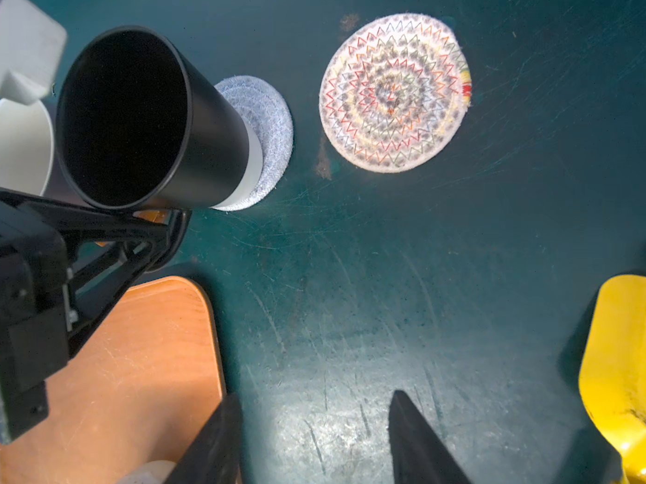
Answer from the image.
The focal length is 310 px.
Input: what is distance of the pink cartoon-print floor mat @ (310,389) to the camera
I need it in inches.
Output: not in the image
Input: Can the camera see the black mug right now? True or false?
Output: true
